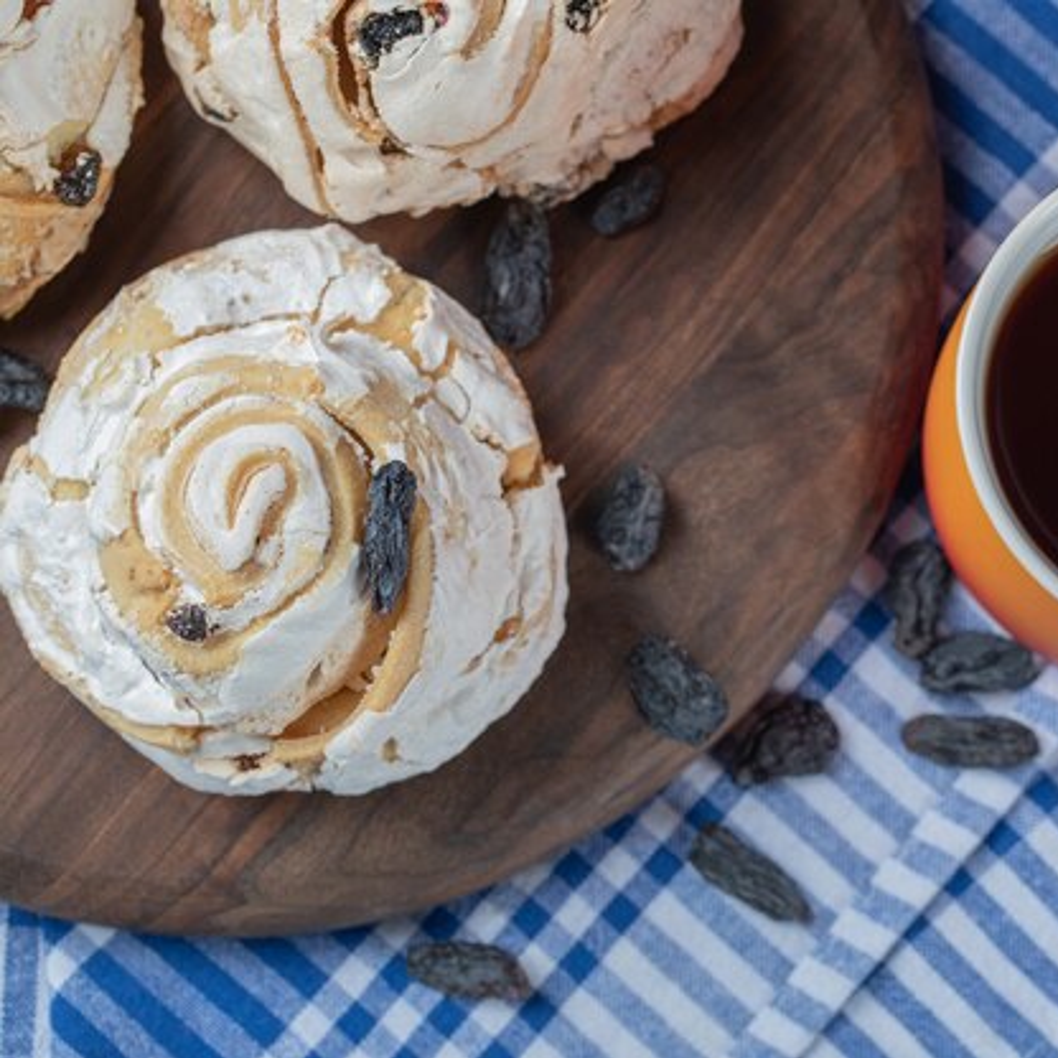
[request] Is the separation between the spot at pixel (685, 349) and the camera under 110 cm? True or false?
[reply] true
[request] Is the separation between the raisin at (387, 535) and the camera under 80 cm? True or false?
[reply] true
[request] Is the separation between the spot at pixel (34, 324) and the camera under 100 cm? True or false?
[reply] true
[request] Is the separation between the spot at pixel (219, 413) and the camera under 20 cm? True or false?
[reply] false
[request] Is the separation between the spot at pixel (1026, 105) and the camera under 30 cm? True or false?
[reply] false
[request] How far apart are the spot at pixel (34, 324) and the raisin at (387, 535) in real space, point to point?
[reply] around 0.084 m
